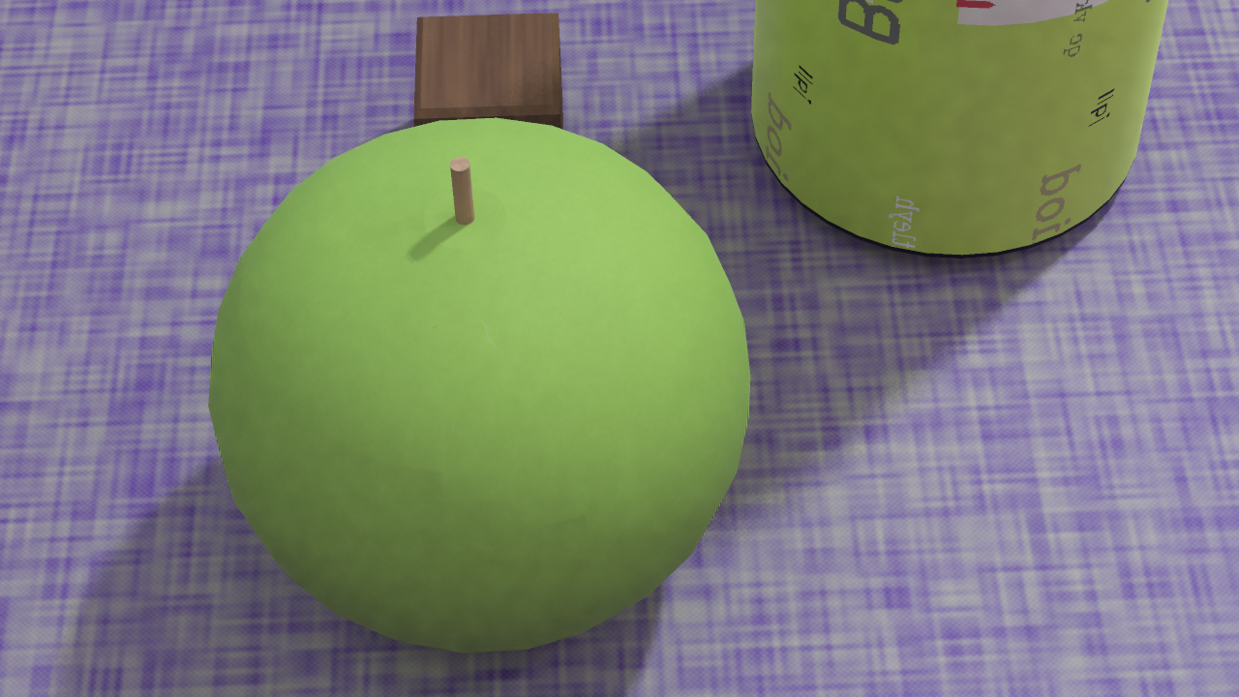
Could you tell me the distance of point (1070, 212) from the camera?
0.40 m

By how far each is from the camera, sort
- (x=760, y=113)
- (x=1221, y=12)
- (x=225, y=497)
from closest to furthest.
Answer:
(x=225, y=497), (x=760, y=113), (x=1221, y=12)

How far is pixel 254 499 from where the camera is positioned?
1.085ft

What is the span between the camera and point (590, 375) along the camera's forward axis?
0.32m

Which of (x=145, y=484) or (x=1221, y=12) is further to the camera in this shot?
(x=1221, y=12)

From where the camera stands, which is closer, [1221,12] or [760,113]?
[760,113]

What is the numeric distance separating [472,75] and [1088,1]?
0.333 ft

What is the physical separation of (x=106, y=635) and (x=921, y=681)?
0.393 ft

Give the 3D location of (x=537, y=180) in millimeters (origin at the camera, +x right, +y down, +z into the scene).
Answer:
(-11, -22, 328)

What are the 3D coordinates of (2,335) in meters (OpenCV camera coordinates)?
(-0.100, -0.002, 0.402)

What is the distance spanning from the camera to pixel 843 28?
1.227 feet

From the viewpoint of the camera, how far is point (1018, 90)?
0.37 m

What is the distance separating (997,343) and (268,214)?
0.12 m

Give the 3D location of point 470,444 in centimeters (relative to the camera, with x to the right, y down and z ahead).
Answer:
(-1.9, 1.2, 31.3)

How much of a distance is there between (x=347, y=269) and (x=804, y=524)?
0.09 m

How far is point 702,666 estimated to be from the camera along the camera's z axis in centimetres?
36.0

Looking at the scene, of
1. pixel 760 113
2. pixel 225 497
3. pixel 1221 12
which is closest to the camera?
pixel 225 497

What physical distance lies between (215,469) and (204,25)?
0.328ft

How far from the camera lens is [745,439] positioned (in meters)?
0.39

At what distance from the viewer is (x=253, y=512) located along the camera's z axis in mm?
334

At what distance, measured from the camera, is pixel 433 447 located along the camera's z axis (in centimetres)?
31.3

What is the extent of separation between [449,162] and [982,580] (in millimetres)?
104
